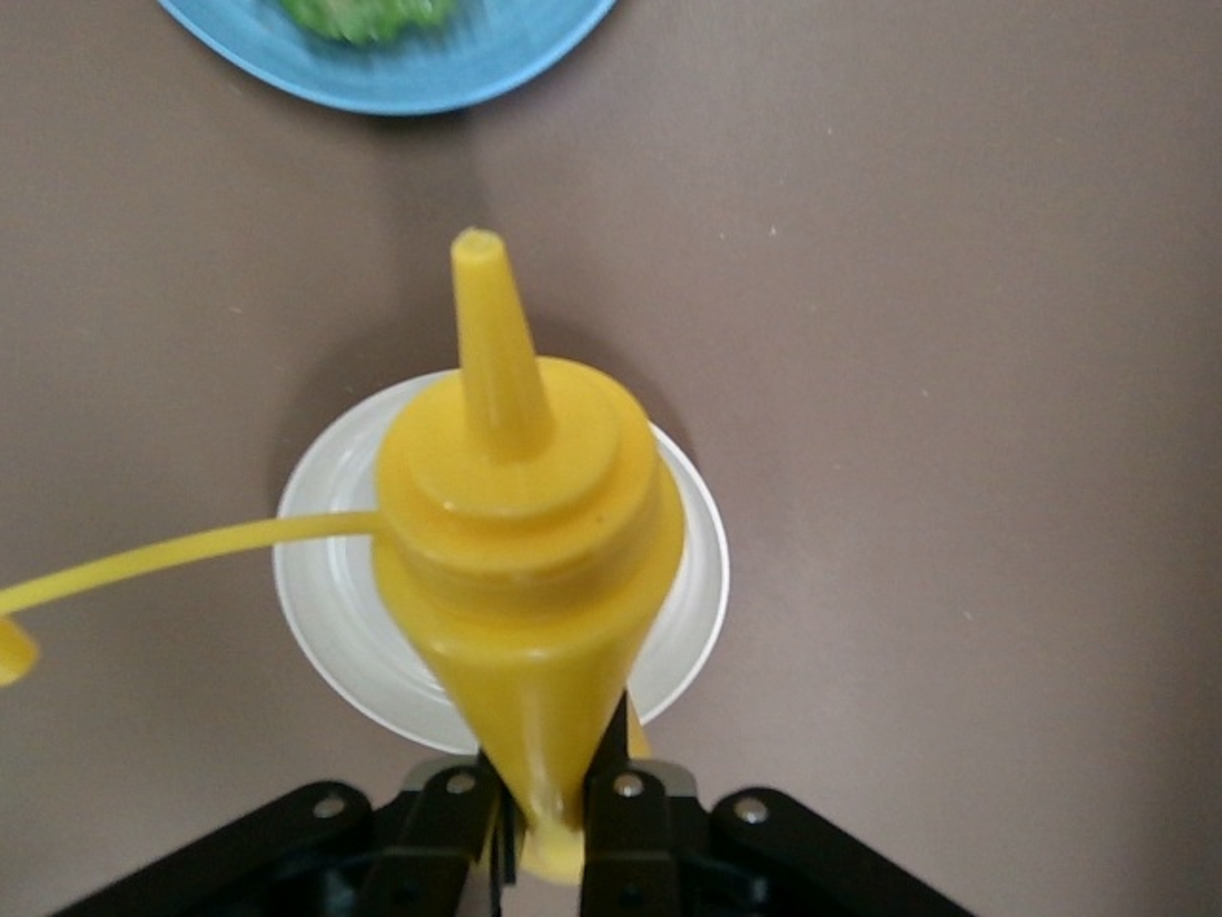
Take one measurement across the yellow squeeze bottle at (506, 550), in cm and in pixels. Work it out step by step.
Real span: about 3.9 cm
Edge pixels: (380, 510), (660, 600)
Span in pixels = sqrt((660 - 380)^2 + (600 - 510)^2) = 294 px
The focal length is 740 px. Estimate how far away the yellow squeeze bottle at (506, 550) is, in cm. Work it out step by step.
Distance = focal length * real span / span in pixels = 740 * 3.9 / 294 = 9.8 cm
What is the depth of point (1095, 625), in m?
0.38
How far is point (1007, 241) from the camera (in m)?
0.30
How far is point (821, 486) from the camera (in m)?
0.34
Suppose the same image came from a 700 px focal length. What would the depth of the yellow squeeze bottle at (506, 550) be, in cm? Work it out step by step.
Distance = focal length * real span / span in pixels = 700 * 3.9 / 294 = 9.3 cm
